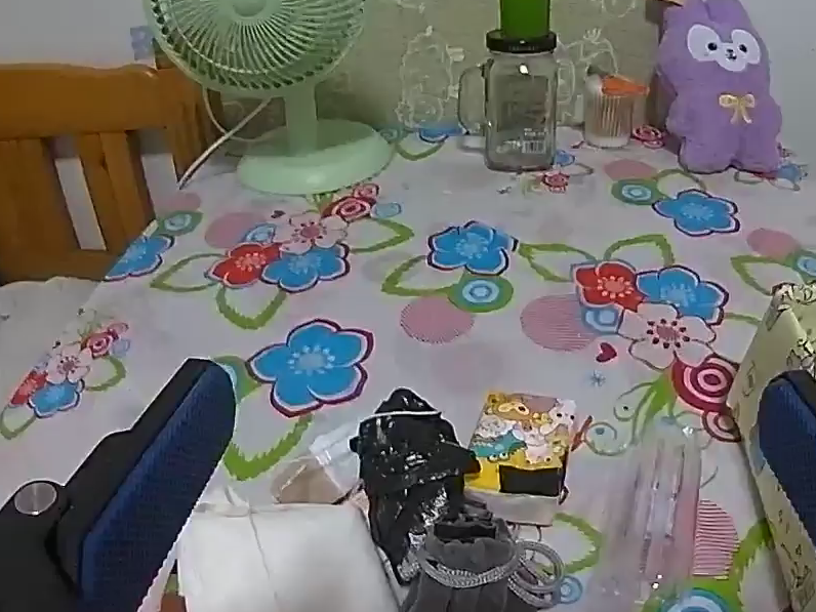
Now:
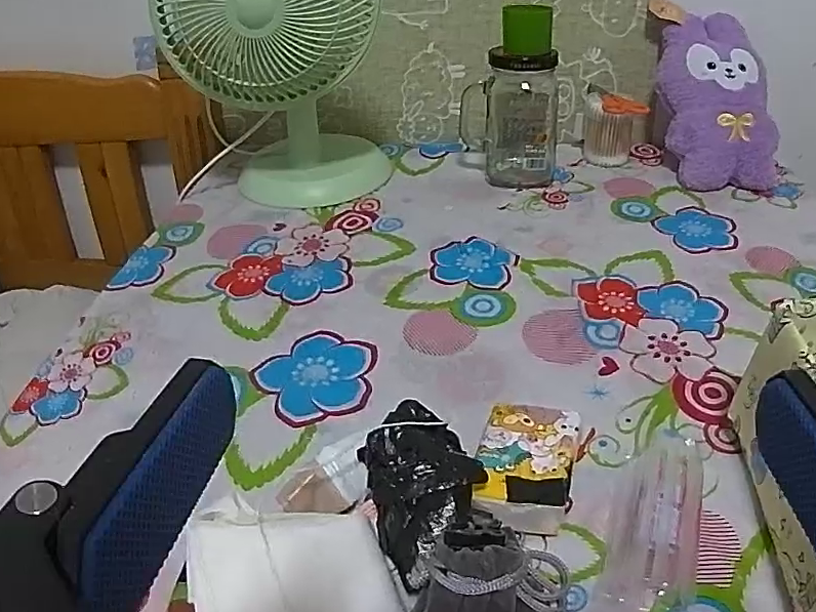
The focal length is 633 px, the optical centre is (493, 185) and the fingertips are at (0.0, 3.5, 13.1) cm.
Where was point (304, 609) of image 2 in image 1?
[296, 602]
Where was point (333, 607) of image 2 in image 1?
[324, 600]
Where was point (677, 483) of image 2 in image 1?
[674, 472]
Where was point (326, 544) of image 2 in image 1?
[318, 536]
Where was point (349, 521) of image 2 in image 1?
[341, 512]
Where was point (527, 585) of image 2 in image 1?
[519, 578]
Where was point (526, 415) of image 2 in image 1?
[521, 403]
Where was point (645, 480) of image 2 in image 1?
[641, 469]
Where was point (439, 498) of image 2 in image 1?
[430, 489]
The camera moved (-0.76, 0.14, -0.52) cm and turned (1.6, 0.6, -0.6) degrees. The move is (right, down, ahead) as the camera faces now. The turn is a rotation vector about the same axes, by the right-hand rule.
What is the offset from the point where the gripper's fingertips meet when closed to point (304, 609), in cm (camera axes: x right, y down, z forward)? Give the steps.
Same point in image 1: (296, 602)
Lens distortion: too large to triangulate
Depth by eye ≈ 20.5 cm
Right of the camera ≈ -7.6 cm
Down from the camera ≈ 17.1 cm
Offset = (right, down, depth) - fingertips = (-7.6, 17.1, 20.5) - (0.0, 3.5, 13.1) = (-7.6, 13.6, 7.4) cm
Is that point where the fingertips would close? no
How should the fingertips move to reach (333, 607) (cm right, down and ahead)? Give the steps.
Same point in image 1: (324, 600)
Lens distortion: too large to triangulate
Depth by eye ≈ 21.1 cm
Right of the camera ≈ -6.6 cm
Down from the camera ≈ 17.3 cm
Offset = (right, down, depth) - fingertips = (-6.6, 17.3, 21.1) - (0.0, 3.5, 13.1) = (-6.6, 13.8, 8.0) cm
Is that point where the fingertips would close? no
